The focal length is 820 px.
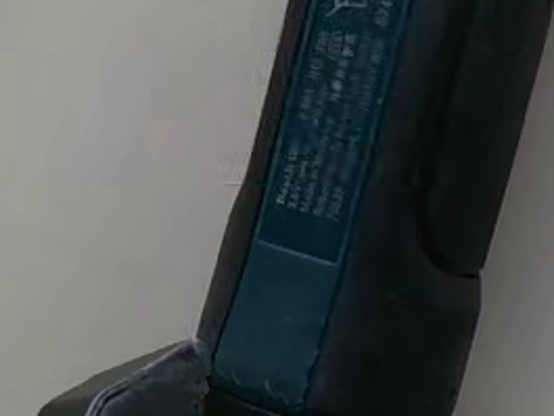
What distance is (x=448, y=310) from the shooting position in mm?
108

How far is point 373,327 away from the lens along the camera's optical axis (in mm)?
106

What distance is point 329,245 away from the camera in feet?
0.345

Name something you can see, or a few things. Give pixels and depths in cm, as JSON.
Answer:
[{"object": "electric screwdriver", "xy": [375, 182], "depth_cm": 10.4}]

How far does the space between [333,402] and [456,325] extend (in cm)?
2.0

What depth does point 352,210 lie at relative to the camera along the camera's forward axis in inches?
4.11

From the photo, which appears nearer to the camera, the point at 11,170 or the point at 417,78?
the point at 417,78

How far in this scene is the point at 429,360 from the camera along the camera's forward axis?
108mm

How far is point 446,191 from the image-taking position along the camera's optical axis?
0.346ft

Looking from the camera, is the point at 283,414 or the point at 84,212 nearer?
the point at 283,414

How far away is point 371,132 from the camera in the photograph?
4.10 inches

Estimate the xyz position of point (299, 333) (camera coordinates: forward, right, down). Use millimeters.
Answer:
(106, 3, 16)

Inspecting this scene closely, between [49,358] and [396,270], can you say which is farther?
[49,358]

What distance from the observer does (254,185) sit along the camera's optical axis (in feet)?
0.371

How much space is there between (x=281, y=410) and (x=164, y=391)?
1.7 cm

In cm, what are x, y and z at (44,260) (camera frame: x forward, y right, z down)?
(13.9, -3.7, 0.9)

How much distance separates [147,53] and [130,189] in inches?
0.84
